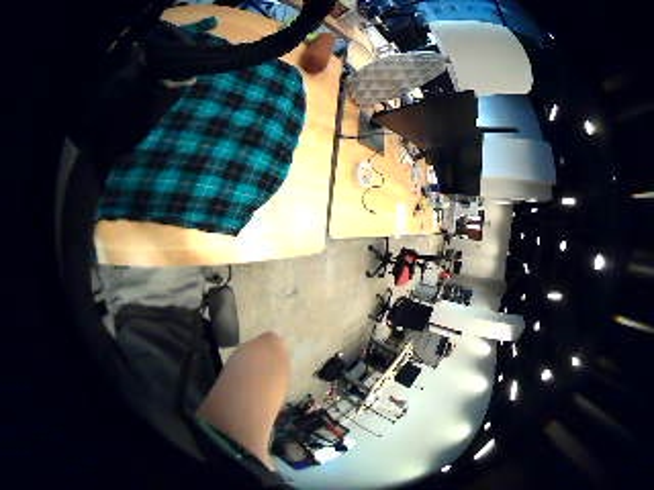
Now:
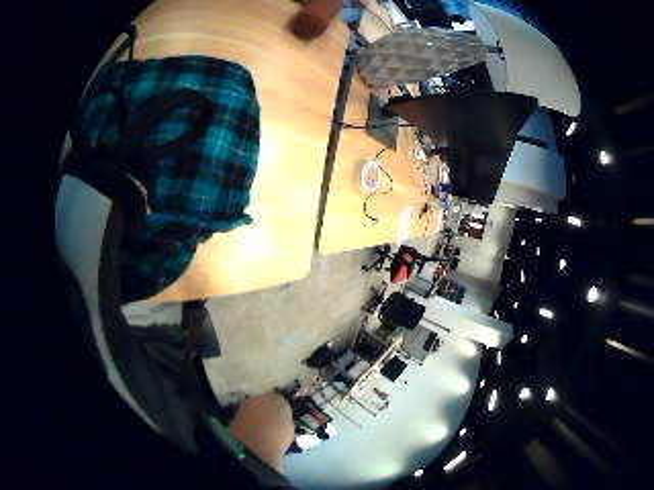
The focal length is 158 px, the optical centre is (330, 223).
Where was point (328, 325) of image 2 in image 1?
[337, 335]
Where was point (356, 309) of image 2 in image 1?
[364, 317]
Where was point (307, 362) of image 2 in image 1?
[319, 374]
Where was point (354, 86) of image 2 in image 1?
[347, 106]
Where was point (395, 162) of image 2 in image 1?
[385, 164]
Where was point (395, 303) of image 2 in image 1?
[402, 306]
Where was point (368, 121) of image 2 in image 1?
[360, 133]
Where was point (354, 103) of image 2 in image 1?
[348, 119]
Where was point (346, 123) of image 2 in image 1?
[343, 135]
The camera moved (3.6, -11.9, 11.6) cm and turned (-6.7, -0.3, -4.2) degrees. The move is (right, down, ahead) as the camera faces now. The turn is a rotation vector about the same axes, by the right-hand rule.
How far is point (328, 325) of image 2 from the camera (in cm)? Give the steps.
Same point in image 1: (337, 335)
Lens distortion: too large to triangulate
Depth by eye ≈ 211.6 cm
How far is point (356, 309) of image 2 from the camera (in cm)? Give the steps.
Same point in image 1: (364, 317)
Lens distortion: too large to triangulate
Depth by eye ≈ 256.2 cm
